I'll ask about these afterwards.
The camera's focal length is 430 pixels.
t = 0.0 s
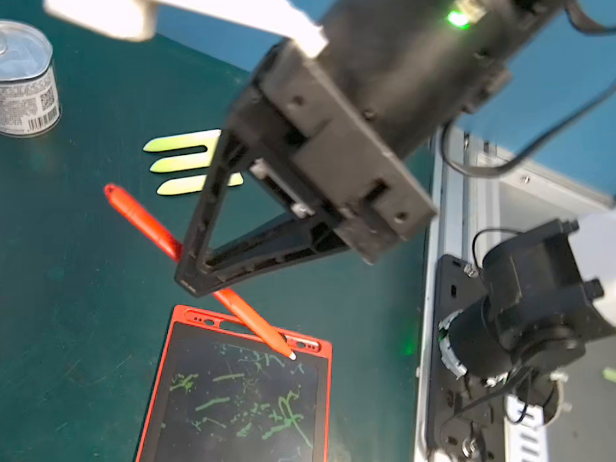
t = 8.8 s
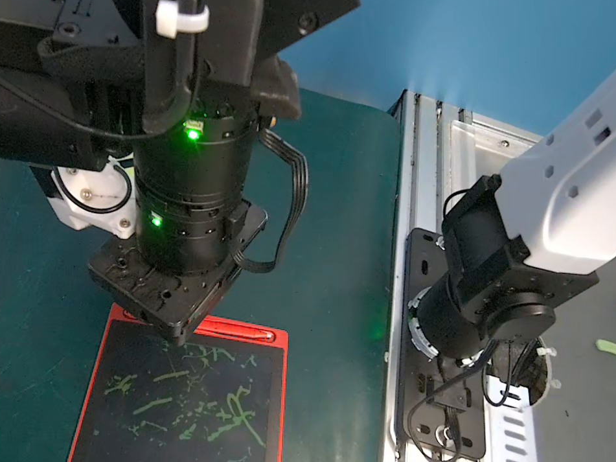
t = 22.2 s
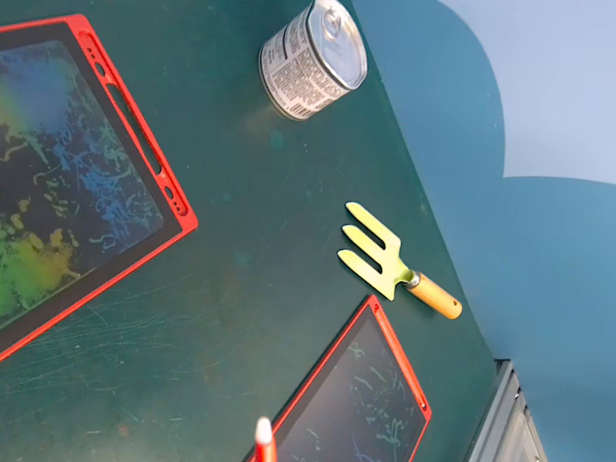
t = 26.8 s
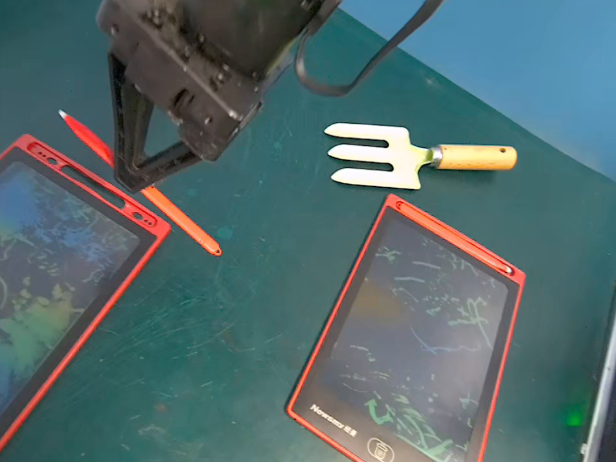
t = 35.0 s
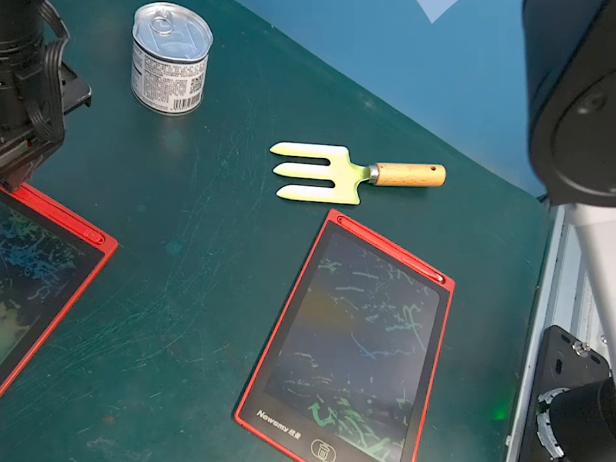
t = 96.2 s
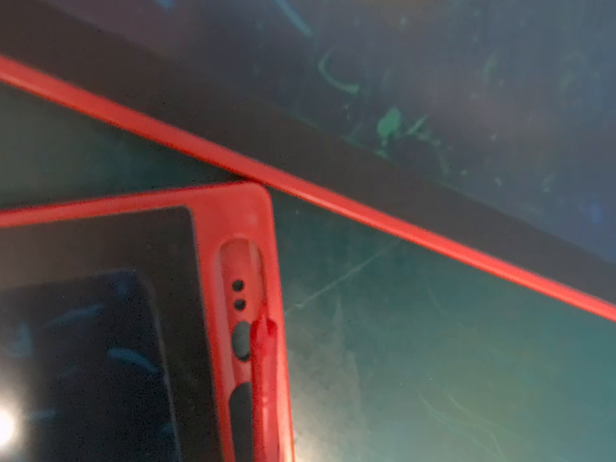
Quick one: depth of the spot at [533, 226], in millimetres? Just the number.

107

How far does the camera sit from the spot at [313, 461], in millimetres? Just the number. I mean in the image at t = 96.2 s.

102

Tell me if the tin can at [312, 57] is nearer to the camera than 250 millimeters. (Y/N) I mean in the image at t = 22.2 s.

N

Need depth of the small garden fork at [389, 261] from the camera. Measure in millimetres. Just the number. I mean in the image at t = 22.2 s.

460

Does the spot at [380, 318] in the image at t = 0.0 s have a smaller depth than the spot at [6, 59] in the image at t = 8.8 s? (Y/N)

N

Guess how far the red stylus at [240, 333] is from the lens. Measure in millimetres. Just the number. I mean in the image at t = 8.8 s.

342

